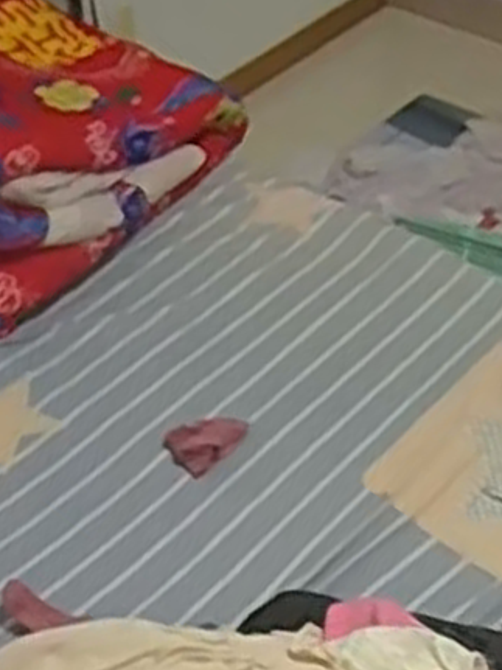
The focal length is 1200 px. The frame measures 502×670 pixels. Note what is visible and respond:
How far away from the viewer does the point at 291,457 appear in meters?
1.48

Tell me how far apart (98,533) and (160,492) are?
10.1 centimetres

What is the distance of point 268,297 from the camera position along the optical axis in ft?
5.67

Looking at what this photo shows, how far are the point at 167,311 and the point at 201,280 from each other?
0.08 metres

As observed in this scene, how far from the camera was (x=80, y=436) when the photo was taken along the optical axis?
1511mm

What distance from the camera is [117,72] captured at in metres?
1.94

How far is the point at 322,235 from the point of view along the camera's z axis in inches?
71.64

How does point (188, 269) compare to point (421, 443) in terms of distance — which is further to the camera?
point (188, 269)

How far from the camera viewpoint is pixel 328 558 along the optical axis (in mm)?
1372

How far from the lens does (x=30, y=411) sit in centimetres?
153.7

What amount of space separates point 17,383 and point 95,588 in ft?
1.17

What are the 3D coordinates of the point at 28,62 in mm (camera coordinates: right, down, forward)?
(-350, -425, 1913)

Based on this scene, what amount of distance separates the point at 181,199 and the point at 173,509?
641 mm

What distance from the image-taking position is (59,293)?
1719 mm

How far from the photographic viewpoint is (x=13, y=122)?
1.68m

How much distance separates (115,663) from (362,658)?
0.17 m

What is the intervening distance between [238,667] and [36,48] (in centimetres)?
139.1

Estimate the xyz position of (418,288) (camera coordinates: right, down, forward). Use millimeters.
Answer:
(238, -65, 1727)

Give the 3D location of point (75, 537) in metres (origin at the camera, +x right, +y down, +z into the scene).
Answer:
(-0.206, 0.237, 1.380)
